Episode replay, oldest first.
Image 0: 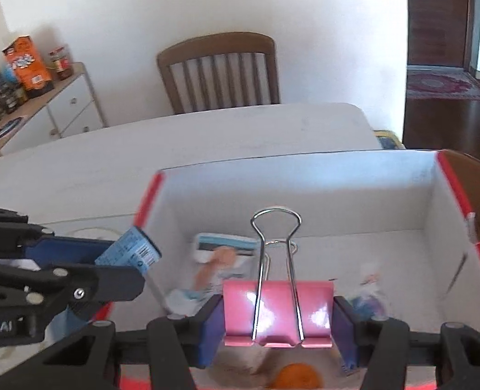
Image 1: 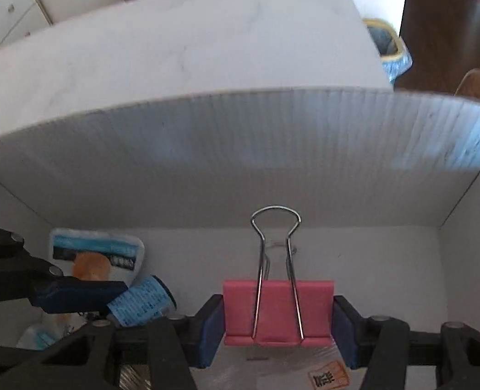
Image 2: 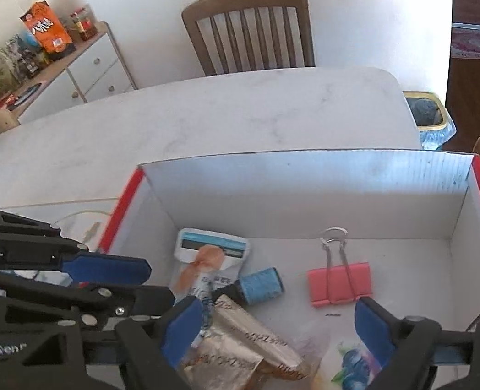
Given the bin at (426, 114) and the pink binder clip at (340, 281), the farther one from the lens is the bin.
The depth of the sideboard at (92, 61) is 116.9 centimetres.
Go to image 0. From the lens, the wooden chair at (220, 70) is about 123.9 centimetres away.
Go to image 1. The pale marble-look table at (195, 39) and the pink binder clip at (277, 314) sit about 30.3 centimetres from each other.
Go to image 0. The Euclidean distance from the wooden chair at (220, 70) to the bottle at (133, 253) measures 117.6 centimetres.
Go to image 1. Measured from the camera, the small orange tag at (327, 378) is 15.8 centimetres away.
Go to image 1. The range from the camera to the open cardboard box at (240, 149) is 14.8 centimetres.
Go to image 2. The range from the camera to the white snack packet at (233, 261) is 32.2 centimetres.
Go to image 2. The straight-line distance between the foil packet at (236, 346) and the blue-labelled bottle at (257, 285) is 6.2 centimetres.
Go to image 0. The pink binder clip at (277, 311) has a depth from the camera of 13.3 centimetres.
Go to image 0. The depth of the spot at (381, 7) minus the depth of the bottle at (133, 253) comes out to 84.5 centimetres.
